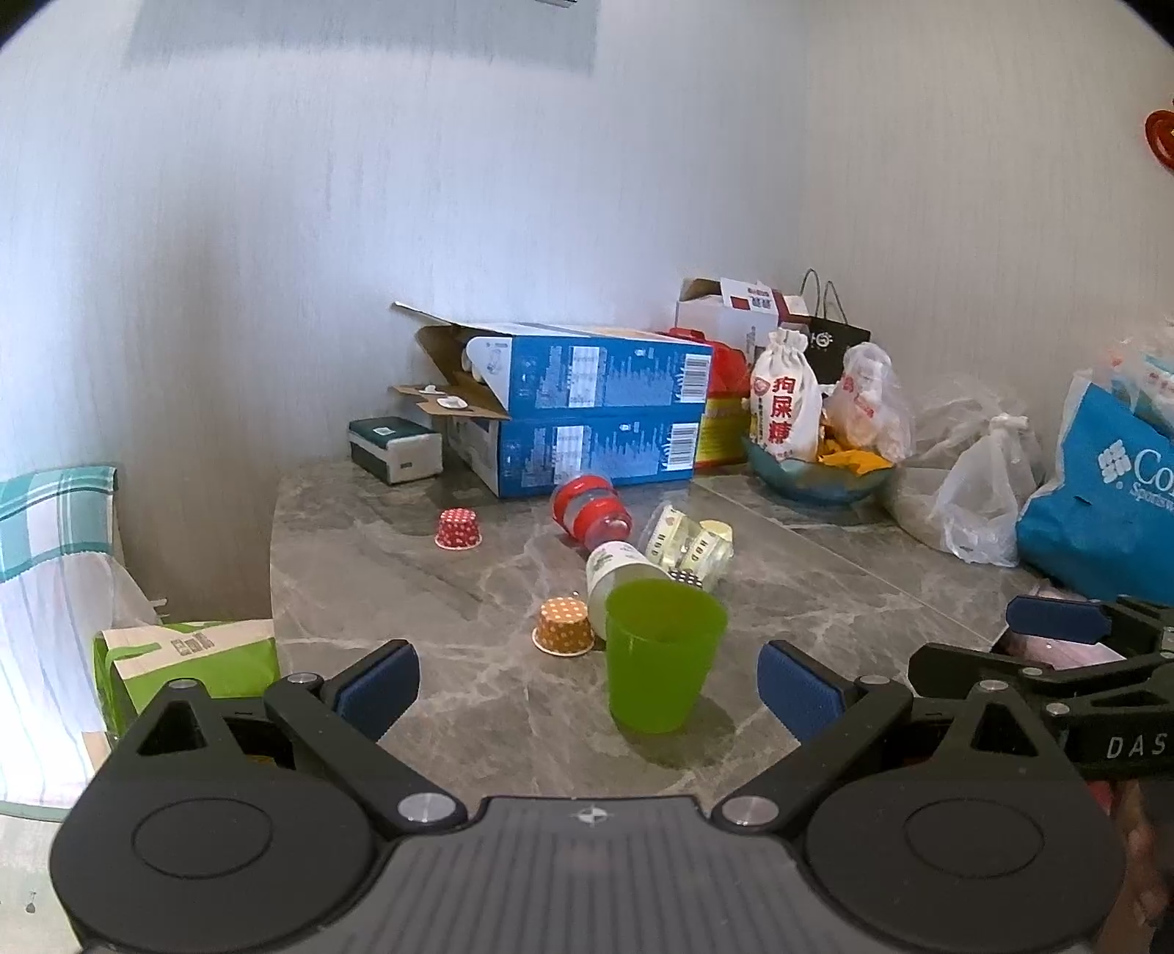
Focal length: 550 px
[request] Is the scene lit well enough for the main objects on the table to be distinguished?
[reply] Yes, the lighting is sufficient for the main objects on the table to be seen clearly.
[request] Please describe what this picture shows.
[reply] The picture shows a grey marble-patterned table holding a green cup, paper baking cups, blue boxes, a bowl and several bags, with a black gripper in the foreground.
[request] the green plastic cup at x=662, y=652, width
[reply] Approximately 6.5cm.
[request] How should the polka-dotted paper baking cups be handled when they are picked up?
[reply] They should be gripped lightly, as thin paper can be crushed easily.
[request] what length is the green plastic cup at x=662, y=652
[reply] My estimate is 10.2cm.
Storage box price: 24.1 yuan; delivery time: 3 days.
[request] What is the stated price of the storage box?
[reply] 24.1 yuan
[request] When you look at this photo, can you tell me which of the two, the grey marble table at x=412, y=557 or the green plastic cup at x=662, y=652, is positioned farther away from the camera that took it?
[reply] It's the grey marble table.
